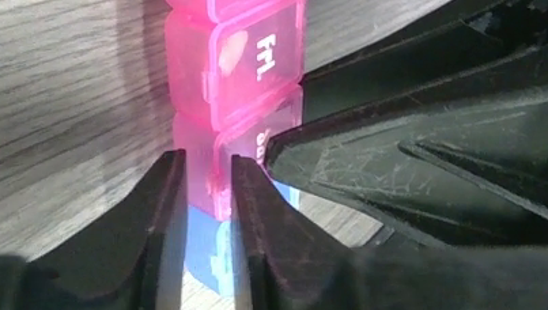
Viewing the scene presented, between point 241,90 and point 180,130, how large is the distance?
0.02 meters

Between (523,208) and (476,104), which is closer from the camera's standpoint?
(476,104)

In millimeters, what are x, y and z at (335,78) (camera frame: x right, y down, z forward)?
(18, -23, 176)

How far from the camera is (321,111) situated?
18.1 cm

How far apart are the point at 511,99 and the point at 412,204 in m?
0.04

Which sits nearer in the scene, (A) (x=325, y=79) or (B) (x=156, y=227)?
(B) (x=156, y=227)

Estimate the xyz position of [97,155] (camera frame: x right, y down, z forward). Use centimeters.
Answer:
(-4.4, 0.0, 14.2)

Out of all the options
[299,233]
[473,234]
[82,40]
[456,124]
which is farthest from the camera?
[473,234]

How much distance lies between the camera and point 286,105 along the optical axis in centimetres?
16.0

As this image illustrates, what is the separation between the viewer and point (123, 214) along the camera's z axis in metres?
0.10

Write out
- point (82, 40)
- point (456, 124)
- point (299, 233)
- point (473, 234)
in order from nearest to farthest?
1. point (299, 233)
2. point (82, 40)
3. point (456, 124)
4. point (473, 234)

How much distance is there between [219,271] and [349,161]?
47 millimetres

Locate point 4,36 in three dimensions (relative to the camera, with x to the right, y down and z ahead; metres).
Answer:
(-0.053, -0.023, 0.108)

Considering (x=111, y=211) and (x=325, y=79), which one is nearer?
(x=111, y=211)

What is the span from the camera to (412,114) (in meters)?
0.15

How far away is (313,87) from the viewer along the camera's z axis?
6.97 inches

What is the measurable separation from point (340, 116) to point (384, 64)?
0.094ft

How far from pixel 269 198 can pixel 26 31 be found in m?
0.06

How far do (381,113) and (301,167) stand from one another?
0.083ft

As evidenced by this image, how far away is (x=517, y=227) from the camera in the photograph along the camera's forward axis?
6.78 inches

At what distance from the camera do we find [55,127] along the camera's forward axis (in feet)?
0.42

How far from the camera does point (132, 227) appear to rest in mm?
94

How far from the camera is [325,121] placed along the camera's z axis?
15.7 cm
